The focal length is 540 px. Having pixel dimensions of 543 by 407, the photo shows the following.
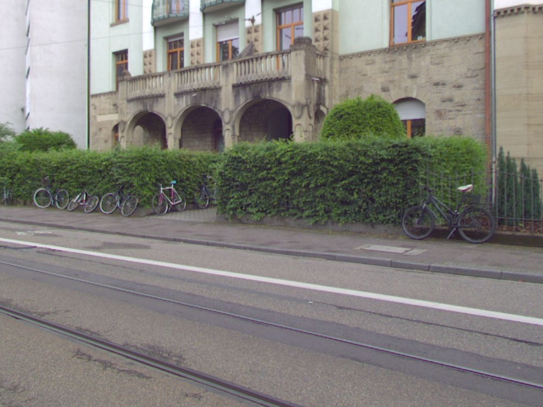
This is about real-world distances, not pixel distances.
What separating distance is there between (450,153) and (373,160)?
2008 millimetres

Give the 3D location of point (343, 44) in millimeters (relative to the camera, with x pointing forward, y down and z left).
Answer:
(18649, -5392, -2507)

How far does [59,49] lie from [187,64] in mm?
14086

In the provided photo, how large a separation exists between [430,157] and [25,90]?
33.2m

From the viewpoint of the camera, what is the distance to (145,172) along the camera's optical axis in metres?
16.2

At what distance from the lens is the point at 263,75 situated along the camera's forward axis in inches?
715

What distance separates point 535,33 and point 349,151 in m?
7.34

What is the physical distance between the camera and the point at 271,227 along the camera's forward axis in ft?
41.9

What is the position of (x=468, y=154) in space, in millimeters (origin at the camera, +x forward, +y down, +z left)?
(13356, -1175, -4737)

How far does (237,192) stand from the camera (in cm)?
1402

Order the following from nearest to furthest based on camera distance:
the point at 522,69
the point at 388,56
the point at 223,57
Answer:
the point at 522,69 → the point at 388,56 → the point at 223,57

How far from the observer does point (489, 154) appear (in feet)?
44.2

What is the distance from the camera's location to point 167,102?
2116 cm

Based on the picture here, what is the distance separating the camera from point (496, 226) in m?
10.9

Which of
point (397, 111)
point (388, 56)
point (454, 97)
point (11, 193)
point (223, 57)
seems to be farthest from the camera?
point (223, 57)

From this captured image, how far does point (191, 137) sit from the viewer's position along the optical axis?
22504 millimetres

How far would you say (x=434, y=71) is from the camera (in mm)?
16859

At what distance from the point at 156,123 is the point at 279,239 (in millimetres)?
14447

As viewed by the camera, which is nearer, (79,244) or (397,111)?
(79,244)

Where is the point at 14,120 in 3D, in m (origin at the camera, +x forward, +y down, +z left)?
(37.66, -5.87, 18.82)

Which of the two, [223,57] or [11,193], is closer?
[11,193]

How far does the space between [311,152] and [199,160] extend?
6508 mm
